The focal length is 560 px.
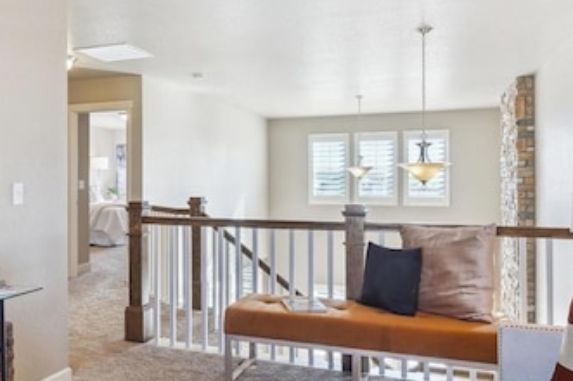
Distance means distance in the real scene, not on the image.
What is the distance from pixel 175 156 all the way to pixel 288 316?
414cm

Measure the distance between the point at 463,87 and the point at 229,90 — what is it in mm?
3054

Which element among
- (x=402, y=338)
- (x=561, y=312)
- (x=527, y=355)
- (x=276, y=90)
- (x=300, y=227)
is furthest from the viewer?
(x=276, y=90)

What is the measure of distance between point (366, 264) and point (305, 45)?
2390 millimetres

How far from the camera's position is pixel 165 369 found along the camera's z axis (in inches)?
146

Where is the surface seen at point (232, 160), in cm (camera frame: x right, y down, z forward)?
(-90, -50, 919)

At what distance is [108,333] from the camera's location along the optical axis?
4529 millimetres

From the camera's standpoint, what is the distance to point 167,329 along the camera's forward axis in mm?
4709

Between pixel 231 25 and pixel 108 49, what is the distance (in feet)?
4.17

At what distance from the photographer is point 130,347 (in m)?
4.17

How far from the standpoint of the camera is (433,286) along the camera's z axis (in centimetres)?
342

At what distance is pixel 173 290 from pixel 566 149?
3.51 meters

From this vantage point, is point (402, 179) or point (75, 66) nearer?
point (75, 66)

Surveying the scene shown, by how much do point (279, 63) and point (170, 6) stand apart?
2201 millimetres

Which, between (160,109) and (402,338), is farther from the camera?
(160,109)

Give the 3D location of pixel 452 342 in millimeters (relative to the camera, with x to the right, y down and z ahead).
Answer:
(824, 773, 3111)

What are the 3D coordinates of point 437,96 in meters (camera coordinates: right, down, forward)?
(2.10, -1.37, 8.62)

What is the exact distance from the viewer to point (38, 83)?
303cm

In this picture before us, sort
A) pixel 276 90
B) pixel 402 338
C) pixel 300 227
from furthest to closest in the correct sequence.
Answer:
pixel 276 90 → pixel 300 227 → pixel 402 338

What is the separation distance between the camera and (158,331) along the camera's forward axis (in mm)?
4366

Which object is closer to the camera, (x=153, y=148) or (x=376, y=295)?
(x=376, y=295)

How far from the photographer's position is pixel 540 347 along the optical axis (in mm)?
2259

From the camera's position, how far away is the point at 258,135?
34.9 ft
